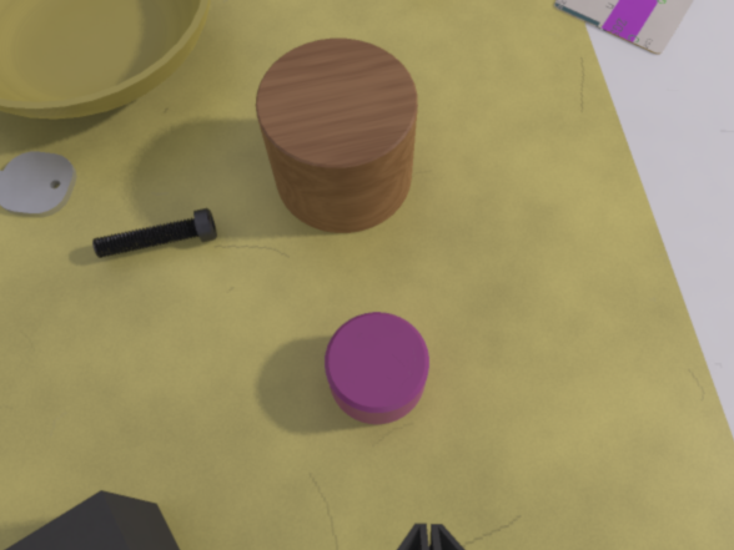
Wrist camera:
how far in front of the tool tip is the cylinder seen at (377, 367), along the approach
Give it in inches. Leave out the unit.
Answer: 2.4
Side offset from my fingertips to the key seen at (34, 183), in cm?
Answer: 15.0 to the left
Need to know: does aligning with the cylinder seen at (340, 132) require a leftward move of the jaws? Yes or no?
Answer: Yes
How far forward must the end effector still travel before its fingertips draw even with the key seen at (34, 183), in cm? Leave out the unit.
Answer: 12.0
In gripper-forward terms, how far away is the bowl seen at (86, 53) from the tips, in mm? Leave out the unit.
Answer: 159
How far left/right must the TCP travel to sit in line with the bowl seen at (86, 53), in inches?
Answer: 5.6 to the left
